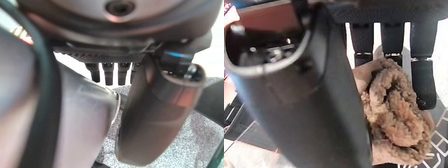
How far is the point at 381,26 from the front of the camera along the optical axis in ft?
0.41

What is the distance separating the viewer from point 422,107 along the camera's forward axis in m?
0.12

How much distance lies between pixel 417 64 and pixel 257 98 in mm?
97

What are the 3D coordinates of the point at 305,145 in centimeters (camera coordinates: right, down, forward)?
(-1.1, 2.2, 7.5)

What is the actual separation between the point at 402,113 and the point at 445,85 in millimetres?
539

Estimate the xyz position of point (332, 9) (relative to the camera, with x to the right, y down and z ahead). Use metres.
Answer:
(-0.001, -0.025, 0.065)

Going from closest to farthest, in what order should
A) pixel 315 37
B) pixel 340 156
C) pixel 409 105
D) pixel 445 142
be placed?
pixel 315 37
pixel 340 156
pixel 409 105
pixel 445 142

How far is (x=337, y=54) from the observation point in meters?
0.07

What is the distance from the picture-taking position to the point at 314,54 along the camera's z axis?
0.06 metres

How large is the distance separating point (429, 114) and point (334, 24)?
8.8 centimetres

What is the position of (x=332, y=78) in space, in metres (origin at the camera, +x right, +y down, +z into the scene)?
(-0.001, -0.002, 0.065)

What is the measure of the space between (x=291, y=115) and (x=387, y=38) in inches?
3.36

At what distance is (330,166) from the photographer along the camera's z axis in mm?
84

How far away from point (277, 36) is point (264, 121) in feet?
0.09

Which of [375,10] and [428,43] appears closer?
[375,10]

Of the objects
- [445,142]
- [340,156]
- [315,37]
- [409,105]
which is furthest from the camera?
[445,142]

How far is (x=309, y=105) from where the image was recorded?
2.57 inches

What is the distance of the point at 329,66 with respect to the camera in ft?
0.21

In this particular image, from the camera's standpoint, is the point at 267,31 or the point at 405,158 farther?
the point at 405,158

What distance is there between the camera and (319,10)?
0.06 meters

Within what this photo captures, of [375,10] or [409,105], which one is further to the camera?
[409,105]

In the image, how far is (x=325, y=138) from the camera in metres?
0.07
